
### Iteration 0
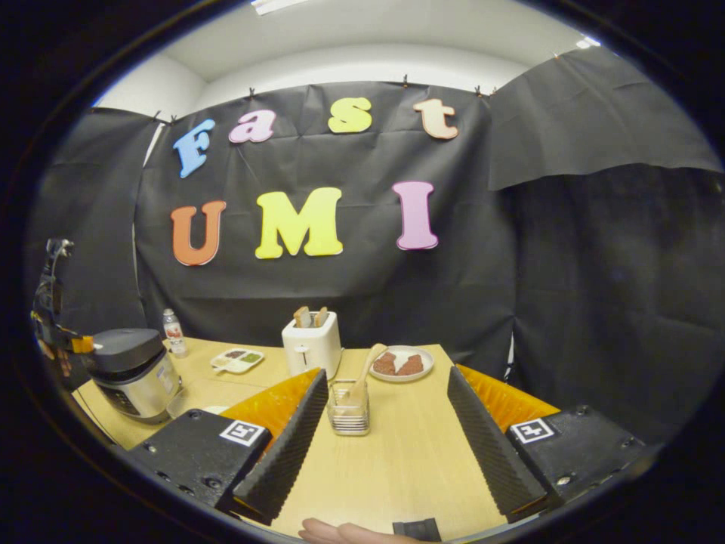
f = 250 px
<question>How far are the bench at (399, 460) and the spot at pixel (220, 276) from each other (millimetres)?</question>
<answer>963 mm</answer>
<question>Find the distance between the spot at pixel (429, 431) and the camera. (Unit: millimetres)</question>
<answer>357 mm</answer>
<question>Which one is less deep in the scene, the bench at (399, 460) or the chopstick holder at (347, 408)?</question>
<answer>the bench</answer>

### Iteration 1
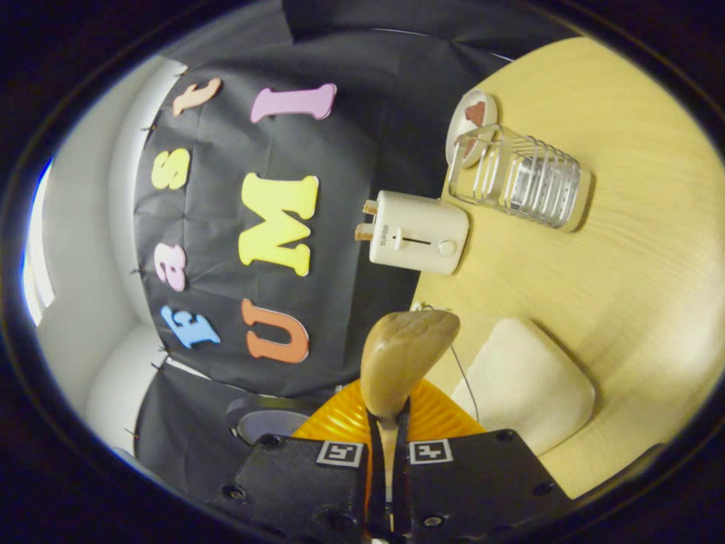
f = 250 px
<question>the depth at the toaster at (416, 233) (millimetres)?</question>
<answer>379 mm</answer>

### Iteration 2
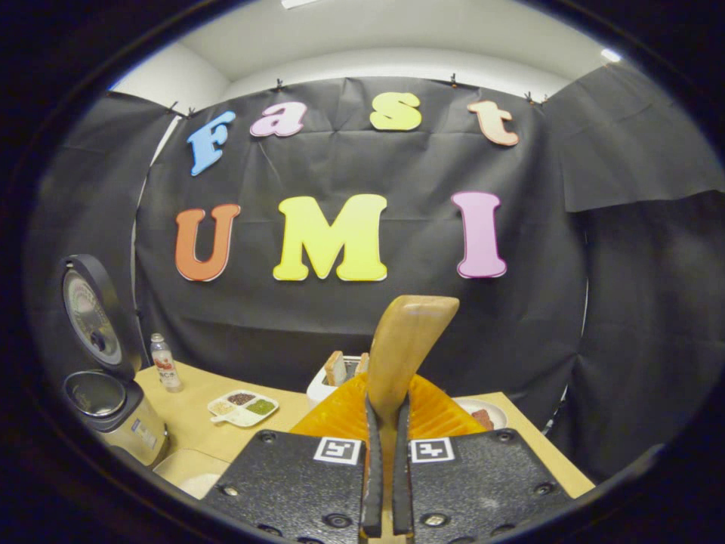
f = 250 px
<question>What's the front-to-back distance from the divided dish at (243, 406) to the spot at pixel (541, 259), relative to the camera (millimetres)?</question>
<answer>200 mm</answer>
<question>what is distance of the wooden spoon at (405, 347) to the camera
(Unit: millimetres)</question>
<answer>95 mm</answer>

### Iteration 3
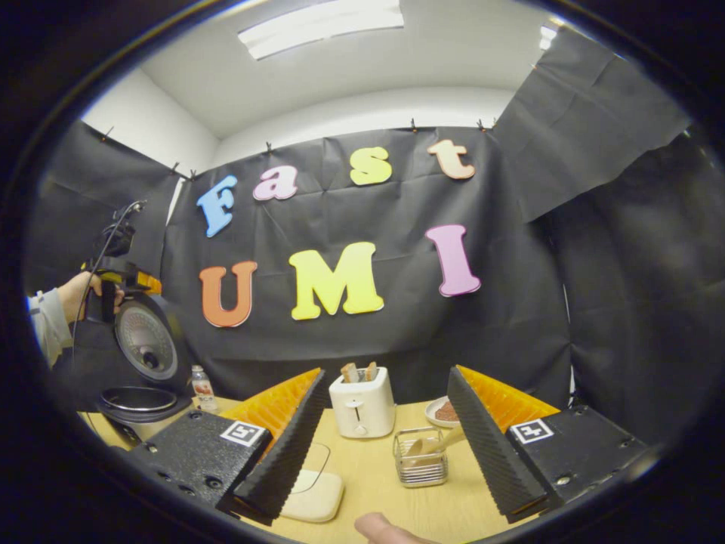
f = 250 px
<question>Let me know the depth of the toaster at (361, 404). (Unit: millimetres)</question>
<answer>446 mm</answer>
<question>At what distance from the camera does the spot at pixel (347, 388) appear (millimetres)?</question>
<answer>465 mm</answer>
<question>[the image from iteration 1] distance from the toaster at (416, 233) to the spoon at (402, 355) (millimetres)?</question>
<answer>319 mm</answer>
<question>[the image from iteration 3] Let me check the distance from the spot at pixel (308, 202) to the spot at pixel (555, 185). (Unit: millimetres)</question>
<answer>1028 mm</answer>
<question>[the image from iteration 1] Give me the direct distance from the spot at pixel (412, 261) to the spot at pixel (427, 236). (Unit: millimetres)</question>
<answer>58 mm</answer>
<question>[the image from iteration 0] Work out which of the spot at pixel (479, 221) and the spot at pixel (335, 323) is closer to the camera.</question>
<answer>the spot at pixel (335, 323)</answer>
